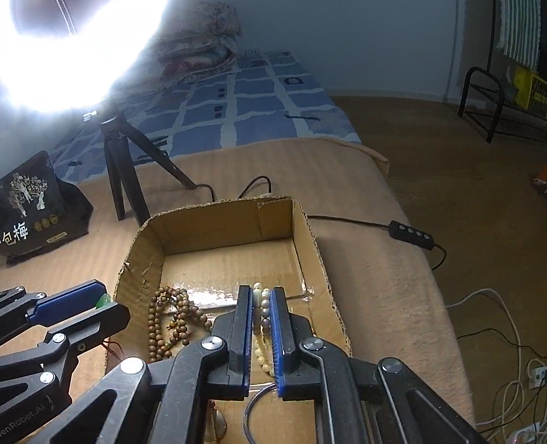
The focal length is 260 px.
Can you estimate how far the spot at (423, 93) is from the spot at (435, 225) in cm? Number only.
Answer: 124.8
Would the spot at (304, 402) be farther from the viewpoint than the spot at (423, 93)? (Y/N)
Answer: N
How much is the distance from the spot at (304, 402) to the spot at (98, 326) in cm? Number only.
Answer: 16.4
Tell me if the spot at (203, 390) is nearer to the camera than 11 cm. (Y/N)
Answer: Y
Is it the case that the spot at (98, 326) lies farther from the camera than the spot at (420, 150)? (Y/N)
Answer: N
